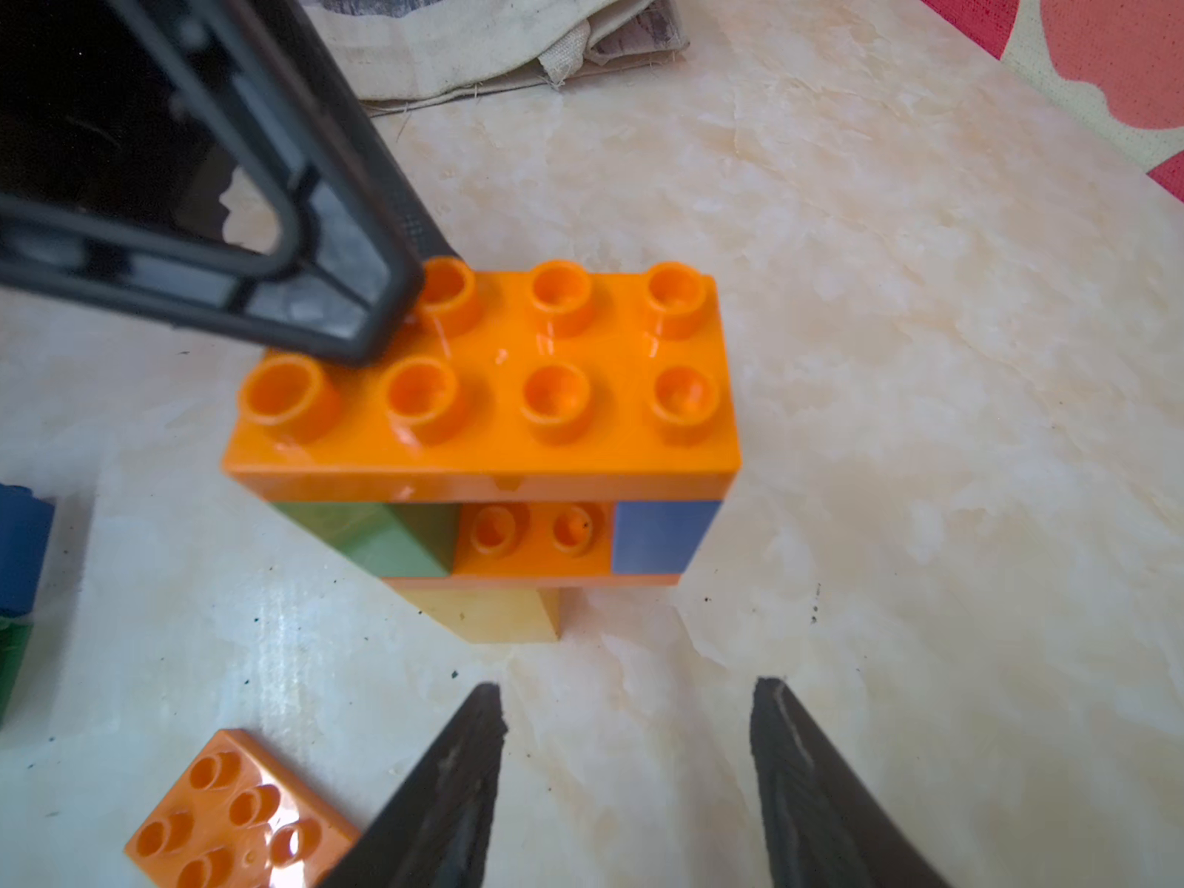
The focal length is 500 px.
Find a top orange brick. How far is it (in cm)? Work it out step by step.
Pixel: (547, 383)
Endpoints: (481, 273), (482, 501)
Span in pixels = sqrt((482 - 481)**2 + (501 - 273)**2) = 228 px
True span ~ 3.1 cm
Distance from the camera = focal length * true span / span in pixels = 500 * 3.1 / 228 = 6.8 cm
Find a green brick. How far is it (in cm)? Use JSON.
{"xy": [394, 544], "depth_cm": 8.5}
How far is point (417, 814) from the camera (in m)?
0.066
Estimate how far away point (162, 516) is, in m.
0.190
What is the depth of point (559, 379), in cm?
6.2
